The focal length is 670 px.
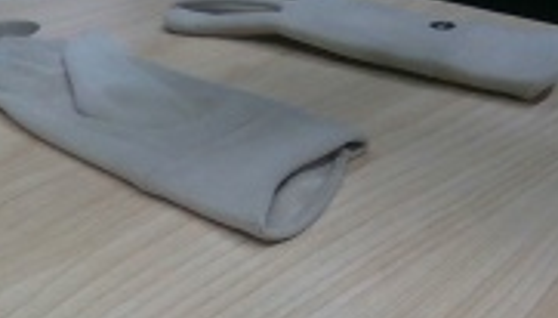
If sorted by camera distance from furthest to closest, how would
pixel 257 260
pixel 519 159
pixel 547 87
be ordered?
pixel 547 87
pixel 519 159
pixel 257 260

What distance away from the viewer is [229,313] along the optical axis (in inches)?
7.78

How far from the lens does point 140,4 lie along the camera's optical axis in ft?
1.64

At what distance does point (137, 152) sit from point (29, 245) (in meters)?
0.07

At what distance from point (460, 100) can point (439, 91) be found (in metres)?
0.01

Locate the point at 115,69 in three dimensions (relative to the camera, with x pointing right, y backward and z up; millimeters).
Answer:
(-81, -333, 44)

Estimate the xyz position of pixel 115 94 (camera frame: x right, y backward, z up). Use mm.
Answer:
(-75, -307, 29)

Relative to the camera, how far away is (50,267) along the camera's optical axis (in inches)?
8.53

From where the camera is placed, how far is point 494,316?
0.20m

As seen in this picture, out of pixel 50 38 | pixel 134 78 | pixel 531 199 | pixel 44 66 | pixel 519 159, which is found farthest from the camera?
pixel 50 38

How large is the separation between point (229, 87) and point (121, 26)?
0.16 meters

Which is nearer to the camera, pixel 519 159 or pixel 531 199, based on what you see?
pixel 531 199

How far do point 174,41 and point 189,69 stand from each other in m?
0.05

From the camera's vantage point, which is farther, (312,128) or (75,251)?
(312,128)

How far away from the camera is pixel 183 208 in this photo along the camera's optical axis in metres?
0.25

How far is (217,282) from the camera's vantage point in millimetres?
211

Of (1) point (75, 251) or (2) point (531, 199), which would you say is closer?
(1) point (75, 251)

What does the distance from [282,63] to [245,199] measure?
0.15 m

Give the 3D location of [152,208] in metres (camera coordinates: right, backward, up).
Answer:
(-0.048, -0.251, -0.019)

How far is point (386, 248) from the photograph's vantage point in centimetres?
22.9

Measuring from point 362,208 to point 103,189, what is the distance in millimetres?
102

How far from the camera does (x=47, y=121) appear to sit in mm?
308

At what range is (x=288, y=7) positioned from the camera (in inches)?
16.36
